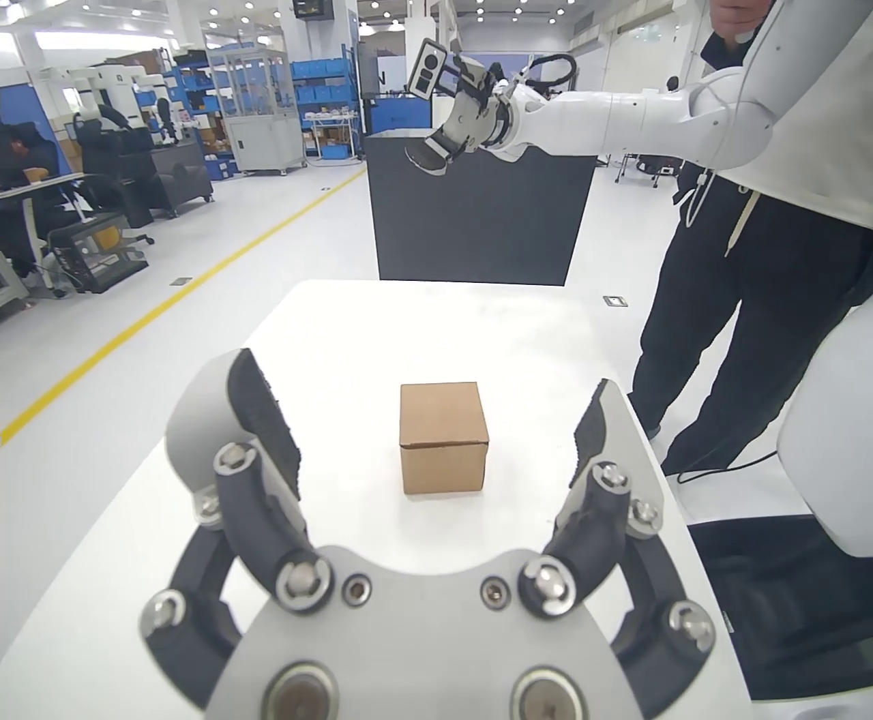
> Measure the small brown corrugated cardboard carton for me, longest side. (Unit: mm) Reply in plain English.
I make the small brown corrugated cardboard carton about 111 mm.
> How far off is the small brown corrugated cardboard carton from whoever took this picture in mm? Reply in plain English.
294 mm, roughly.
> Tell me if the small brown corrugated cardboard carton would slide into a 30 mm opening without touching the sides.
No.
